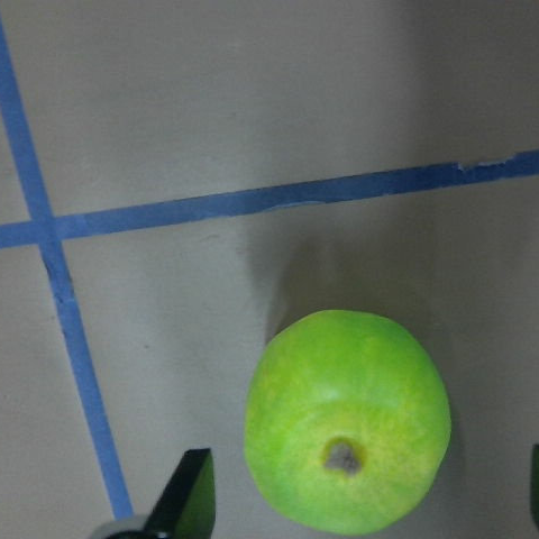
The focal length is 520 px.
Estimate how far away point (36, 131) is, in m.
0.209
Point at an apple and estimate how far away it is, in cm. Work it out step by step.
Position in the image: (346, 429)
Opposite edges: (250, 389), (443, 454)
Size in pixels = sqrt((443 - 250)^2 + (454 - 389)^2) = 204 px
Physical size: about 7.2 cm
Distance from the camera = focal length * physical size / size in pixels = 520 * 7.2 / 204 = 18.4 cm
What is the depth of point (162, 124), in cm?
20.8
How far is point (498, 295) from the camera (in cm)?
22.6
